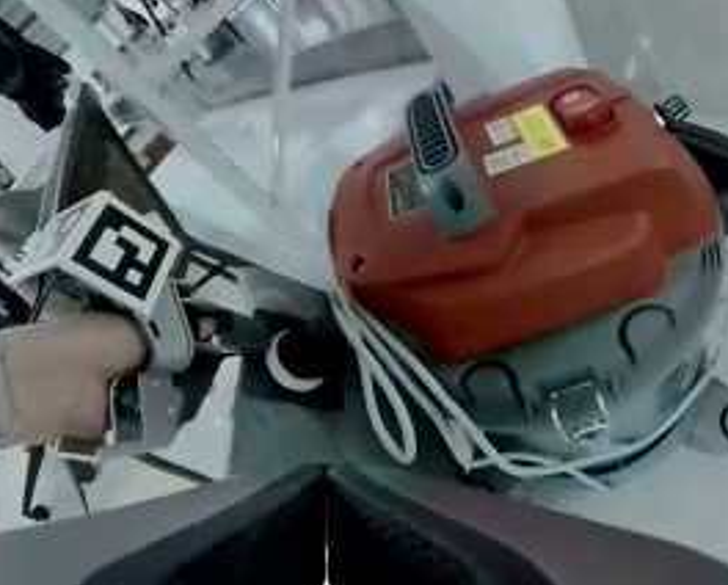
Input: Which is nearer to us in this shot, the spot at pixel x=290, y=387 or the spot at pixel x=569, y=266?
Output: the spot at pixel x=569, y=266
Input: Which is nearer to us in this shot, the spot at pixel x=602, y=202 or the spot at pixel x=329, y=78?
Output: the spot at pixel x=602, y=202
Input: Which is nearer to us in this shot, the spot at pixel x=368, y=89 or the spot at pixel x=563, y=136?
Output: the spot at pixel x=563, y=136
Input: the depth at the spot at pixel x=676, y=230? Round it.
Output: roughly 22 centimetres
